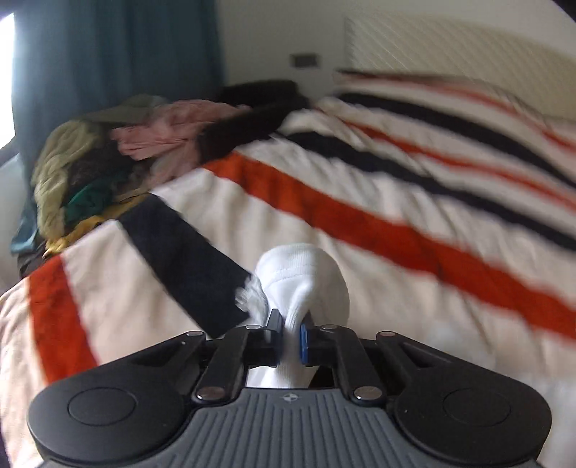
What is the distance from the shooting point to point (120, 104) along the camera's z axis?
1.080 m

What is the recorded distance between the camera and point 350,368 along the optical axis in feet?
0.236

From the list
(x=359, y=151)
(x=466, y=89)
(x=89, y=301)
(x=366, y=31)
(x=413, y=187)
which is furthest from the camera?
(x=366, y=31)

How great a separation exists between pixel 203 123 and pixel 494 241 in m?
1.151

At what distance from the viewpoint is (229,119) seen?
3.161 ft

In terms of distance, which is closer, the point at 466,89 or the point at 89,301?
the point at 89,301

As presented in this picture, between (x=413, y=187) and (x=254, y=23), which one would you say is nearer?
(x=413, y=187)

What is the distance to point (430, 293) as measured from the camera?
0.235m

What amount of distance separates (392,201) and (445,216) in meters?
0.083

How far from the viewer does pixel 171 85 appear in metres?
1.332

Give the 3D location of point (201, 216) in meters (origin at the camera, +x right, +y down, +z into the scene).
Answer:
(-0.130, -0.049, 0.371)

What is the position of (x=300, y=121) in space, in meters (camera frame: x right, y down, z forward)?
(0.023, -0.329, 0.629)

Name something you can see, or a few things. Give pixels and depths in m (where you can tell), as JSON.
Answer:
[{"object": "striped blanket", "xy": [360, 187], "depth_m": 0.408}, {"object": "pale headboard", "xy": [449, 43]}, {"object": "white sock", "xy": [306, 277]}]

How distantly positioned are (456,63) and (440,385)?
1163 mm

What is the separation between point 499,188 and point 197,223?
0.526 meters

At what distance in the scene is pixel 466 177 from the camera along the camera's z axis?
417mm

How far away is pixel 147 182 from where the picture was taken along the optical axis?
0.968 m

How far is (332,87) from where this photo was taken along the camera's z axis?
126.6 centimetres
